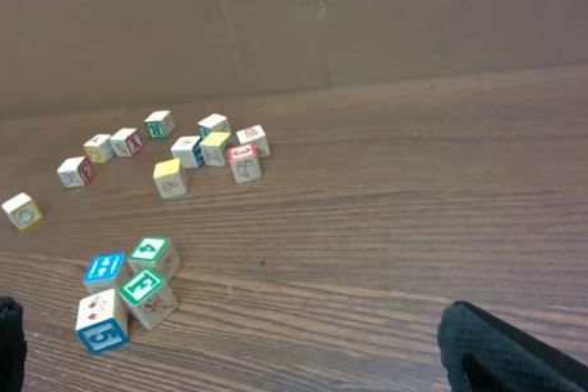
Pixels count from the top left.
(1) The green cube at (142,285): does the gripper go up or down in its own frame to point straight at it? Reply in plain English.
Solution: In the gripper's frame, the vertical direction toward the green cube at (142,285) is down.
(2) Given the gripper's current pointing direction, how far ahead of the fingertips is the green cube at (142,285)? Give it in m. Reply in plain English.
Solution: Along the gripper's pointing direction, the green cube at (142,285) lies ahead of the fingertips by 0.185 m.
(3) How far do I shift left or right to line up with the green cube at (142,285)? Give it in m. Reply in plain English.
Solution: The sideways correction needed to align the end effector with the green cube at (142,285) is 0.078 m left.
